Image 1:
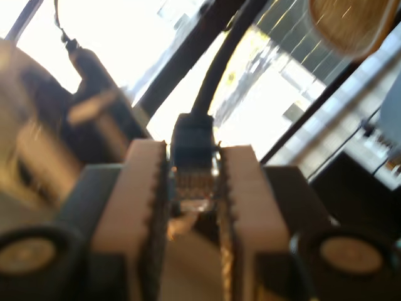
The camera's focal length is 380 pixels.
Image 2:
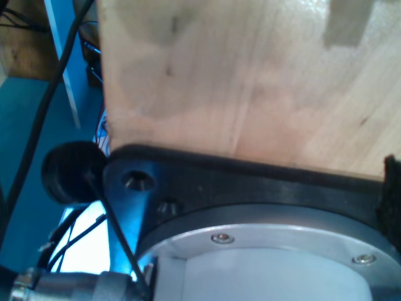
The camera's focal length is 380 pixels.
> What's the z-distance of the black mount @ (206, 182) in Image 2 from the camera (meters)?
0.13
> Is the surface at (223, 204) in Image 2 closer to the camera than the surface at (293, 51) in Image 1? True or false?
true
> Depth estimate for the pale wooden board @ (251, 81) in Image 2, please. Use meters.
0.11
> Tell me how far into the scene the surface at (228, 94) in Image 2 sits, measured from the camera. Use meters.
0.11
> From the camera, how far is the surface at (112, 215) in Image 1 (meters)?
0.08
